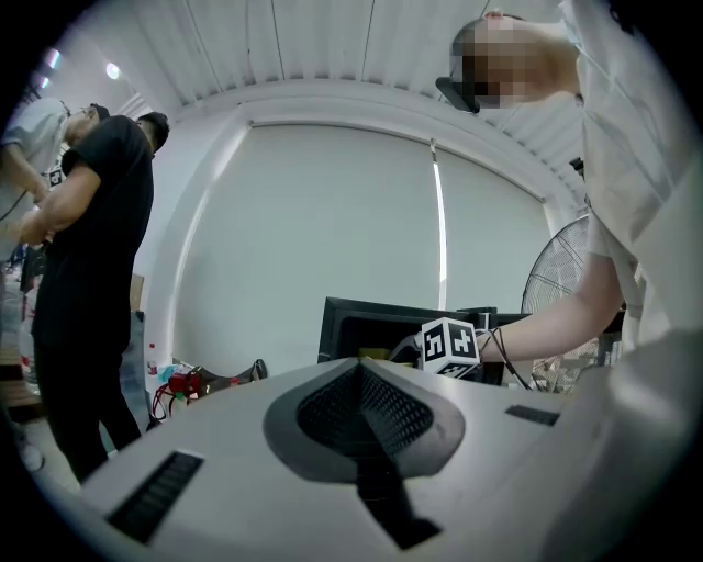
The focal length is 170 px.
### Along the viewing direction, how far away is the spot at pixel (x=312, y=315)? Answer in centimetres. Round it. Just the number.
88

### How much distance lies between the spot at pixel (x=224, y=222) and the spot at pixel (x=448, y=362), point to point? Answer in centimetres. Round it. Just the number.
132

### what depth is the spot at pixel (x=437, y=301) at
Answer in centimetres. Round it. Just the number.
96

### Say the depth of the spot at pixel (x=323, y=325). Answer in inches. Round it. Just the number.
12

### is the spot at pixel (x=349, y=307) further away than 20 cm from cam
Yep

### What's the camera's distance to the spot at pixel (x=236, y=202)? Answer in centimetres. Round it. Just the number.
95

